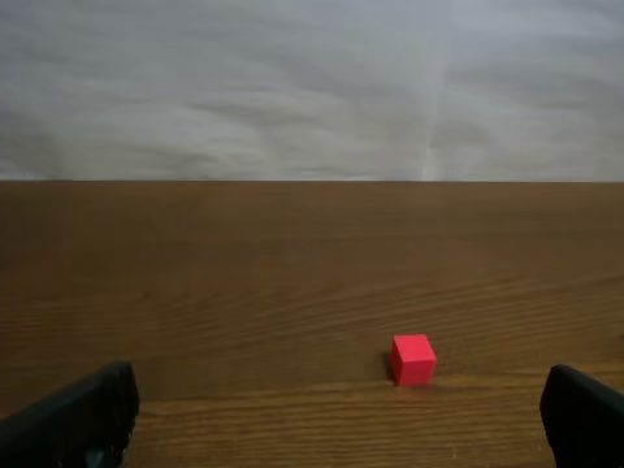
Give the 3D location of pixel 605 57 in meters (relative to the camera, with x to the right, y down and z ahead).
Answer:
(0.433, -0.260, 0.595)

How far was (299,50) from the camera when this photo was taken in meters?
0.55

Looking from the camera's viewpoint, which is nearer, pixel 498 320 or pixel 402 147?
pixel 498 320

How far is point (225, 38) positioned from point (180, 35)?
5.5cm

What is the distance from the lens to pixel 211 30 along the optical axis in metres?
0.53

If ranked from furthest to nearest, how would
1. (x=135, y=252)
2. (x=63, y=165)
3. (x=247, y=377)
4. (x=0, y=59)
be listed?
(x=63, y=165), (x=0, y=59), (x=135, y=252), (x=247, y=377)

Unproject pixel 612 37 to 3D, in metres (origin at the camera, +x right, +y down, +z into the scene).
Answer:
(0.435, -0.285, 0.581)

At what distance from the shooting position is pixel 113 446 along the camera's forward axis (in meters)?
0.09

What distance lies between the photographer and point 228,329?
0.36m

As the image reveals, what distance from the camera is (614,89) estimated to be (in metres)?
0.62

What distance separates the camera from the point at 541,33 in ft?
1.87

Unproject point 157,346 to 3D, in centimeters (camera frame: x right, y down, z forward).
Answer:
(-12.2, 8.9, 34.0)

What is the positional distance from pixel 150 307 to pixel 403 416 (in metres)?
0.23

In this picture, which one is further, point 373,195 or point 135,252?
point 373,195

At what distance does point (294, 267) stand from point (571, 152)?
1.736ft

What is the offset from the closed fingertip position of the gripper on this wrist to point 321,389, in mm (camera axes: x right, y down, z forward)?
(2, 78, 212)

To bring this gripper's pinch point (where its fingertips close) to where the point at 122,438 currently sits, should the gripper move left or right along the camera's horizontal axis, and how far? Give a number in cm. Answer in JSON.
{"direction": "left", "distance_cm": 4.8}

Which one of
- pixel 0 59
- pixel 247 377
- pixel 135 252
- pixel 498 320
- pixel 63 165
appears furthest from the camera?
pixel 63 165

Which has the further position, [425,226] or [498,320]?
[425,226]

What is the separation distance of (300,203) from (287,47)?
0.669 ft

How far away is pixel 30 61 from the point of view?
0.53 meters

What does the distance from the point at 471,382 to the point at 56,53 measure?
58.2 centimetres

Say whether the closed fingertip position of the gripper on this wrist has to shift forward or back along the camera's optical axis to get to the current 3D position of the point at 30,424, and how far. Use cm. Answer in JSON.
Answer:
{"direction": "back", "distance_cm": 2.4}

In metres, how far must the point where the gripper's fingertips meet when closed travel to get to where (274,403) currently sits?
0.22

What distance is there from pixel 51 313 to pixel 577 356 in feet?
1.47

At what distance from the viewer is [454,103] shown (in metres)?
0.61

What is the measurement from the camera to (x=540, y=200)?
0.63m
